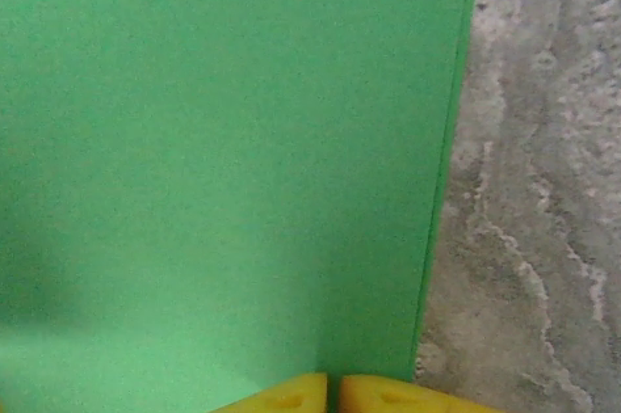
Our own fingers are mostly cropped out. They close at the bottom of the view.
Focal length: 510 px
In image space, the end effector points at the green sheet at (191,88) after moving up.
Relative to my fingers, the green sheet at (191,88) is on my left.
